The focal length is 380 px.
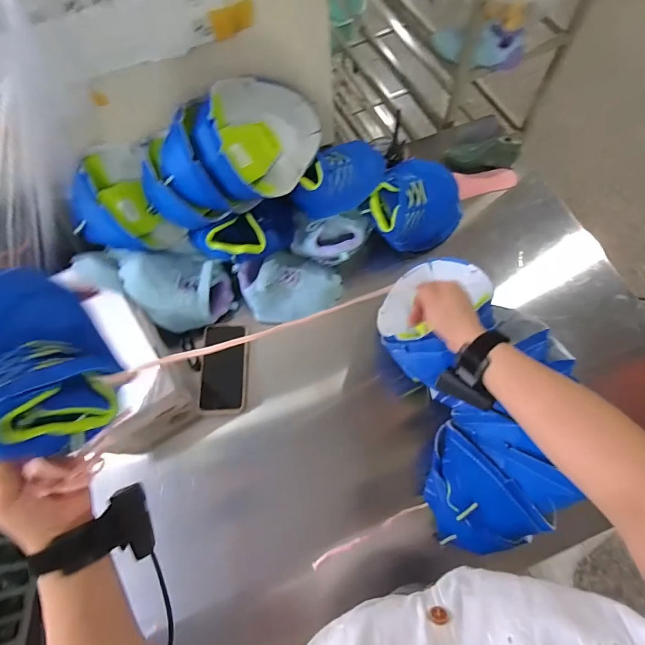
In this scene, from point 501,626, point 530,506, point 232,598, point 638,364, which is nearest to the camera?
point 501,626

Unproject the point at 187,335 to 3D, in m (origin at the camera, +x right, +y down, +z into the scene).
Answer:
(-0.249, 0.028, 0.706)

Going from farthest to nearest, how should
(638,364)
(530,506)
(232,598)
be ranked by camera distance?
(638,364), (232,598), (530,506)

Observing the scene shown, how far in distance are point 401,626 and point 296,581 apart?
41.6 centimetres

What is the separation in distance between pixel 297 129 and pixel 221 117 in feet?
0.43

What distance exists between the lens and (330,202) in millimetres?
647

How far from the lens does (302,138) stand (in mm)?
680

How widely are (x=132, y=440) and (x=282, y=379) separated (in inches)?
10.95

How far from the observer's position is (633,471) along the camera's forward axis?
29.0 cm

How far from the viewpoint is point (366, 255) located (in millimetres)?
806

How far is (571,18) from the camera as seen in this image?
2.910ft

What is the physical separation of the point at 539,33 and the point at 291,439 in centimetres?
109.9

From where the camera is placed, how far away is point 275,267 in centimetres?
68.6

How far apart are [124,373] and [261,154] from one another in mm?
415

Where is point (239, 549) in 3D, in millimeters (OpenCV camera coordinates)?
(-134, 369, 585)

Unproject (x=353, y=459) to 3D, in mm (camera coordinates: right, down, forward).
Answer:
(53, 242, 642)

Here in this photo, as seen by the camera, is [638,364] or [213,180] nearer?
[213,180]

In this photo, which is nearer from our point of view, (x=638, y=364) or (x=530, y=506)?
(x=530, y=506)

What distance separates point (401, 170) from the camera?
27.74 inches

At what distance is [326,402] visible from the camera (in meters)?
0.66

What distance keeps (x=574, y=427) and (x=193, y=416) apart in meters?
0.56

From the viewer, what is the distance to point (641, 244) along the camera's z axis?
5.286 feet

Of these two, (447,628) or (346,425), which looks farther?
(346,425)
